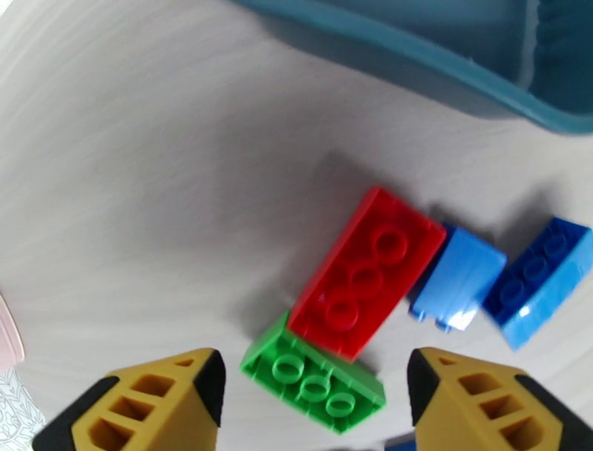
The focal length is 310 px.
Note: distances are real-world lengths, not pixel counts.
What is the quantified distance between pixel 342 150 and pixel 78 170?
0.464 ft

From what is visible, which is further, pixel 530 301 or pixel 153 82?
pixel 153 82

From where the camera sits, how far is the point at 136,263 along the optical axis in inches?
5.48

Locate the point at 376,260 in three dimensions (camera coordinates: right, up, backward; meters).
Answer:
(0.025, -0.014, -0.109)

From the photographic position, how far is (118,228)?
137 millimetres

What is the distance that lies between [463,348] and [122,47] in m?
0.240

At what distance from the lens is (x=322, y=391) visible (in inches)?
4.76

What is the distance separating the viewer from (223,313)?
14.0cm

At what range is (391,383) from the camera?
0.460 ft

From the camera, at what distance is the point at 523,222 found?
12.3 centimetres

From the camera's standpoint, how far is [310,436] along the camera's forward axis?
15.0cm

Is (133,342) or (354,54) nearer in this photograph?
(354,54)

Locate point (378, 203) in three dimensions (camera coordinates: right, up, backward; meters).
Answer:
(0.025, 0.006, -0.105)

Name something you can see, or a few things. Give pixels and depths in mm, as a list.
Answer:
- green lego (315, 377): 118 mm
- red lego (366, 270): 111 mm
- dark teal container (445, 67): 59 mm

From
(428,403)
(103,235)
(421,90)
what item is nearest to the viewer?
(428,403)

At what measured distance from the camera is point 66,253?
0.143m

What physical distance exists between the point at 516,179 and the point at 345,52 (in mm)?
97

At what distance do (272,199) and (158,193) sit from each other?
55 mm
